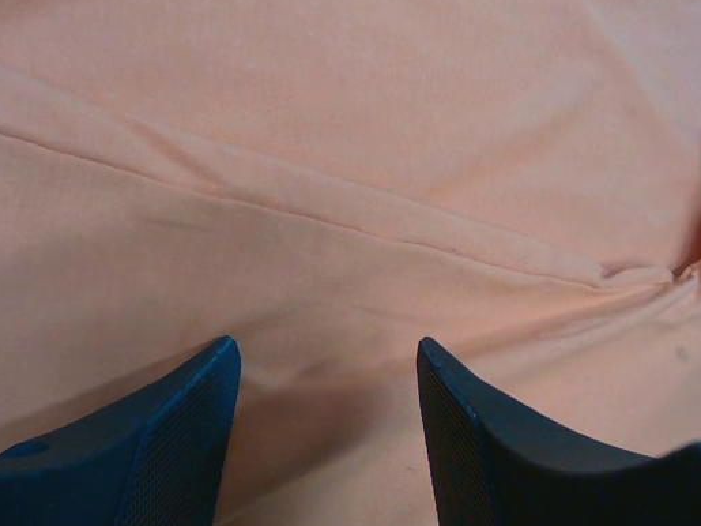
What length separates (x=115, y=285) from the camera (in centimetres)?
14.0

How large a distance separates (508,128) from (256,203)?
0.11m

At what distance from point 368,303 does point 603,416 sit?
0.414 ft

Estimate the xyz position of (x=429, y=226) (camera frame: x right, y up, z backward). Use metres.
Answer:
(0.028, 0.013, -0.192)

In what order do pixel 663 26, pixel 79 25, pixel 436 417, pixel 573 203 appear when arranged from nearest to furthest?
pixel 436 417
pixel 79 25
pixel 573 203
pixel 663 26

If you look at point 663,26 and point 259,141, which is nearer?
point 259,141

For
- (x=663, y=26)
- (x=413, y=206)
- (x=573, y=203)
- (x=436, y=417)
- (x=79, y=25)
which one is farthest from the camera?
(x=663, y=26)

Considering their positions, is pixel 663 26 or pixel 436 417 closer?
pixel 436 417

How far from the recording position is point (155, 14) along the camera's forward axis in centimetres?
15.3

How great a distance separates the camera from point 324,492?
16.3cm

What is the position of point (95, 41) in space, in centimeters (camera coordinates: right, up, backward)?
(-6.9, 6.0, -14.4)

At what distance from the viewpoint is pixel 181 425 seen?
10.0cm

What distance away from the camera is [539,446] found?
0.247ft

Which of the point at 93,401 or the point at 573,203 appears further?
the point at 573,203

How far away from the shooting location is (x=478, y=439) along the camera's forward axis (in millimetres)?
81

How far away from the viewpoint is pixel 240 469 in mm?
151

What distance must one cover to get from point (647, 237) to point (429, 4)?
0.15 m

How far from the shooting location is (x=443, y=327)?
191 millimetres

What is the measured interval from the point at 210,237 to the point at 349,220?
0.05 metres

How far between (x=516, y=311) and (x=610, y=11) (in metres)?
0.16

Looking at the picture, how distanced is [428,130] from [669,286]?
6.04 inches

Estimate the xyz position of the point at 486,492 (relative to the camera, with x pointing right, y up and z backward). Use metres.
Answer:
(0.020, -0.033, -0.076)

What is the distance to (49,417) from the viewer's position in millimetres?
130
